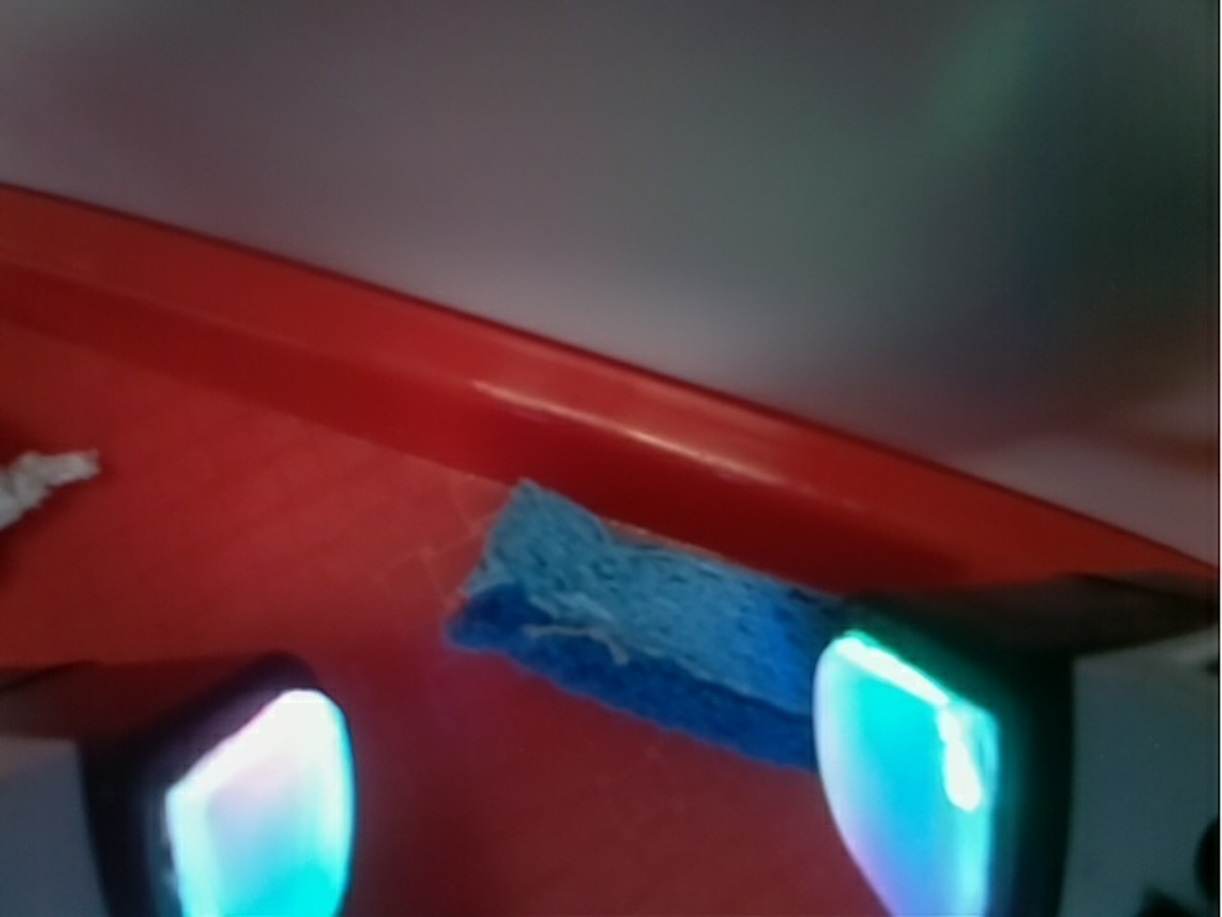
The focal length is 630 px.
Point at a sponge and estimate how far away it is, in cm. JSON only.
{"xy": [690, 640], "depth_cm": 7.4}
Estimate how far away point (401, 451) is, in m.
0.100
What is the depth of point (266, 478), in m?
0.098
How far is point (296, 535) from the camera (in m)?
0.097
